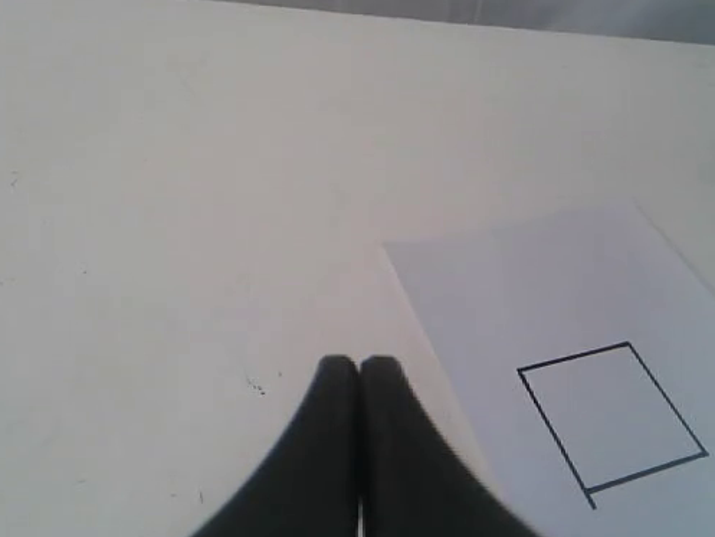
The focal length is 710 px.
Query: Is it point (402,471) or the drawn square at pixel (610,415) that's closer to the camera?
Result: point (402,471)
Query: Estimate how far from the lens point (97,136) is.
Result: 56.3 centimetres
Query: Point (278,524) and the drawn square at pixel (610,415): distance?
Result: 39.9 centimetres
